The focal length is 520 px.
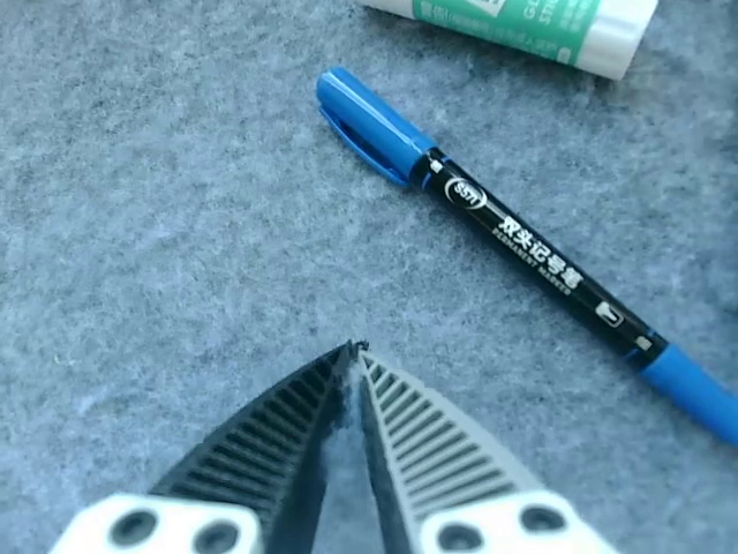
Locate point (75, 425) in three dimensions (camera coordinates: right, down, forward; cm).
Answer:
(-9.1, 4.5, 16.0)

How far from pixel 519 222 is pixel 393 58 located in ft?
0.221

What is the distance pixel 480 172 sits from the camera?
155 millimetres

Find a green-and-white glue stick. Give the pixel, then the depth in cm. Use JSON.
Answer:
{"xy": [519, 23], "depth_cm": 15.1}

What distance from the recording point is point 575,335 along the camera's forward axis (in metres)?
0.142

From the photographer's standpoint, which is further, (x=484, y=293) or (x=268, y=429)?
(x=484, y=293)

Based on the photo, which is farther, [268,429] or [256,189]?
[256,189]

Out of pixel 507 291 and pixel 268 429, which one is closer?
pixel 268 429

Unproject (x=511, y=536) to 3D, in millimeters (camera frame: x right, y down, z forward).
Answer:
(20, 36, 73)

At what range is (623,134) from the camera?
0.488ft

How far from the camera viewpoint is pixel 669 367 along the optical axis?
130 millimetres

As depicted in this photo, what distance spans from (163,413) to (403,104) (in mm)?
119

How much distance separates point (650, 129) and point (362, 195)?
0.084m

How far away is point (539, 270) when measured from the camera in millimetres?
140

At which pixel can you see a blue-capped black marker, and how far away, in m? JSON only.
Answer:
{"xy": [519, 247], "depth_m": 0.142}

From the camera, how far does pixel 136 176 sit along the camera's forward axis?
172 mm

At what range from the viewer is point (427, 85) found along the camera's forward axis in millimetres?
162

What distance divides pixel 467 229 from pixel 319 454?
0.256 ft

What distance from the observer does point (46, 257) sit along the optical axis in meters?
0.172
